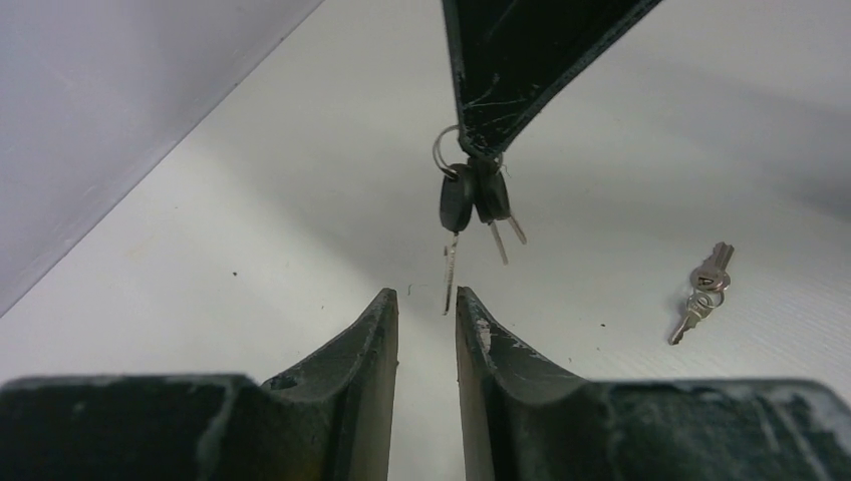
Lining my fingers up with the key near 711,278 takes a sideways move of 0.19 metres to the right.
